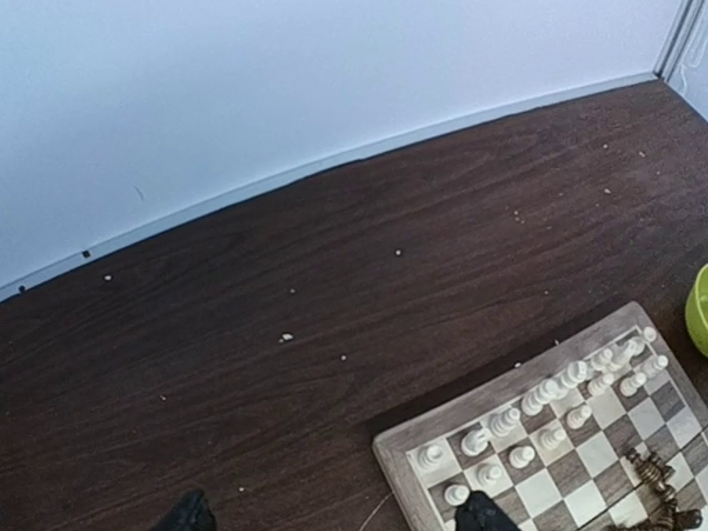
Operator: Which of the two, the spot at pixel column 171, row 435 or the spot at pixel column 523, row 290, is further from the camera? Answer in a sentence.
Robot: My answer is the spot at pixel column 523, row 290.
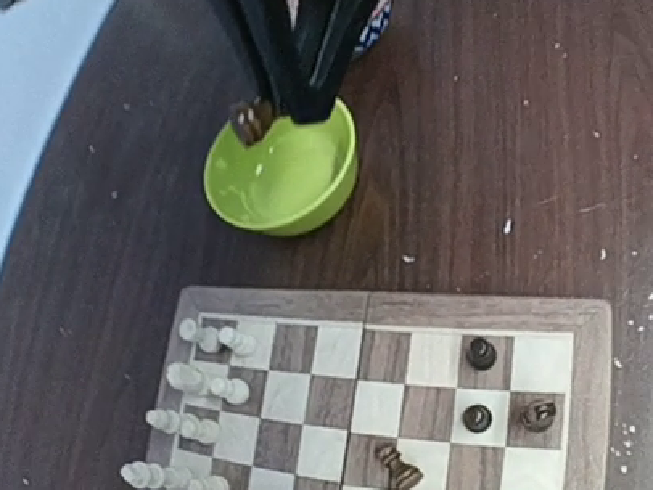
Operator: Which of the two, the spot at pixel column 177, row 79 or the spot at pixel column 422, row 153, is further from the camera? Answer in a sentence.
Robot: My answer is the spot at pixel column 177, row 79.
